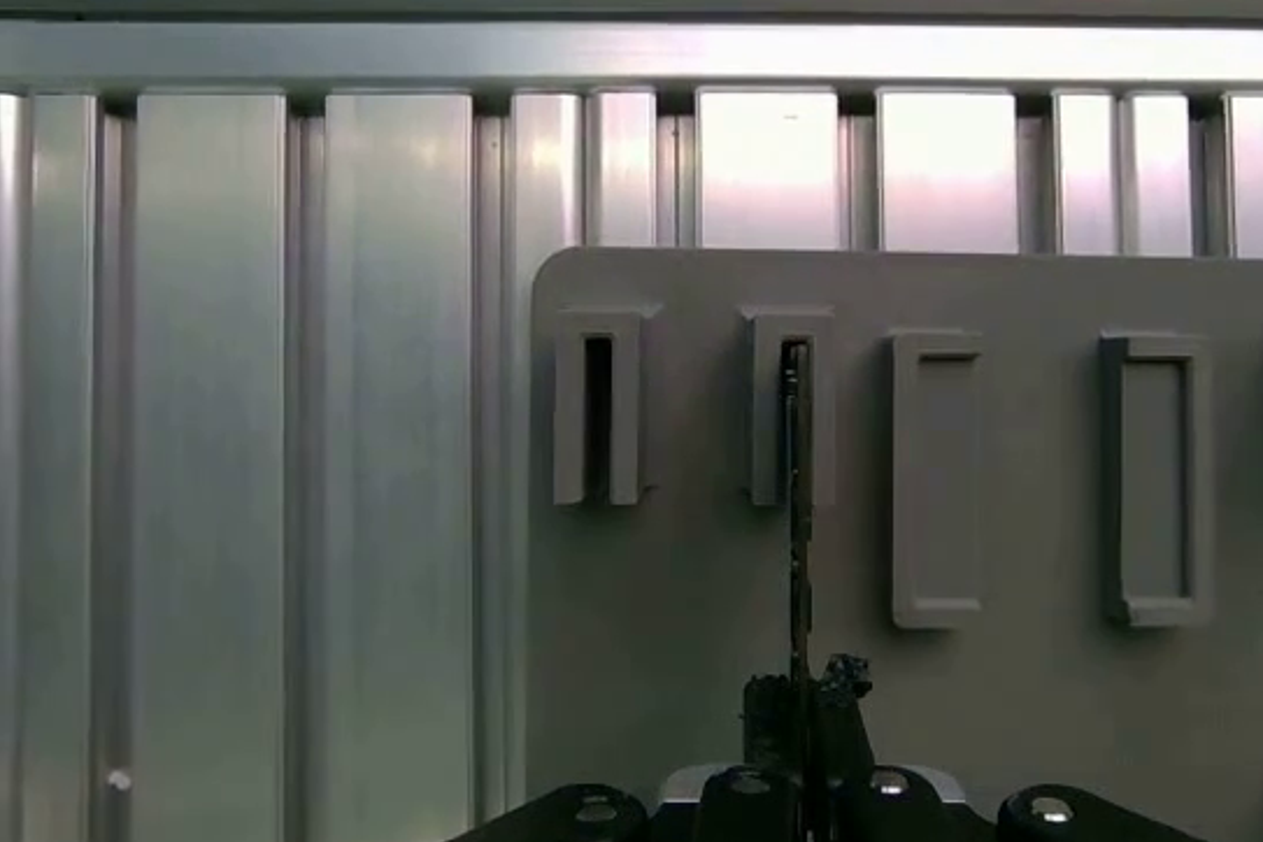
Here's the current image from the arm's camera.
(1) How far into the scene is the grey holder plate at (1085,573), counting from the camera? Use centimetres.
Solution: 19.2 centimetres
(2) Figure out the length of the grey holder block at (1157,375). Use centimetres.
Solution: 5.8 centimetres
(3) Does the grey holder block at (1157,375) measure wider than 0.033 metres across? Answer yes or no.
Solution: no
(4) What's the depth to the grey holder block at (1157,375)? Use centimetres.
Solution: 18.6 centimetres
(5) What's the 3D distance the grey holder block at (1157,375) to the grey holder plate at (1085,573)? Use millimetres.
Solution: 44 millimetres
